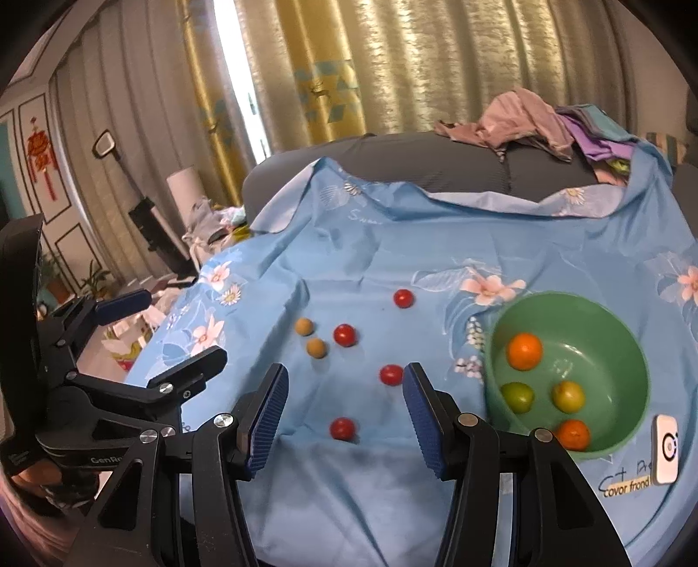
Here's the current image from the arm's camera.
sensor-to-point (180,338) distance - 442 millimetres
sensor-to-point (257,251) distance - 626 millimetres
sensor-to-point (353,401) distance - 299 millimetres
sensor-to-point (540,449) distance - 56 millimetres
